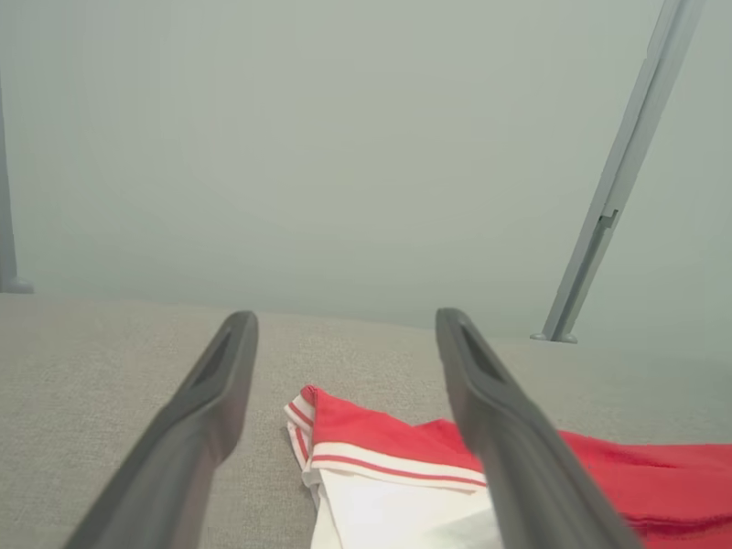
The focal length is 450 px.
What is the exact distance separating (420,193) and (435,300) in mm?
198

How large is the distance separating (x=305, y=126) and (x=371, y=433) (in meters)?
0.525

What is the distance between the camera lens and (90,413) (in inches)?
11.43

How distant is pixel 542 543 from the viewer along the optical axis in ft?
0.188

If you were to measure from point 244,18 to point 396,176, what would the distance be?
1.015 feet

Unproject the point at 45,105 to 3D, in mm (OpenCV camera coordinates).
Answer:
(-446, -236, 609)

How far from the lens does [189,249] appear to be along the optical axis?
0.714 m

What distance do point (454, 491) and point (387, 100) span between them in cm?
58.4

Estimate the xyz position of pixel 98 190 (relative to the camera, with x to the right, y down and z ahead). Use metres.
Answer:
(-0.401, -0.126, 0.661)

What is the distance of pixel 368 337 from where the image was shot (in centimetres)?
47.2

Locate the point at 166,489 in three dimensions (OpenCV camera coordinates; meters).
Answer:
(-0.028, 0.030, 0.061)

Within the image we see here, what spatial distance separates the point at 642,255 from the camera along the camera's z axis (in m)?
0.864

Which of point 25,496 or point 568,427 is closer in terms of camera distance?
point 25,496

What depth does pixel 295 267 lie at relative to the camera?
29.67 inches

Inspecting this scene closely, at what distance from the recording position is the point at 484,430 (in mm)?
76

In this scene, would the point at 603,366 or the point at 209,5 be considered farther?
the point at 209,5

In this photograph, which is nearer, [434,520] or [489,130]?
[434,520]

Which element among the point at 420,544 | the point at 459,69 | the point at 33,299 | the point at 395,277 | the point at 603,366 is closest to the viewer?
the point at 420,544

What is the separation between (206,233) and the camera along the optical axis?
2.327ft

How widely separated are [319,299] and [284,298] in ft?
0.203

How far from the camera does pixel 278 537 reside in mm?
234

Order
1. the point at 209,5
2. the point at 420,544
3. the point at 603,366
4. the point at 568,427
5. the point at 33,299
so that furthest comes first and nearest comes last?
the point at 209,5, the point at 603,366, the point at 33,299, the point at 568,427, the point at 420,544

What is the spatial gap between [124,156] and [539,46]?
643mm
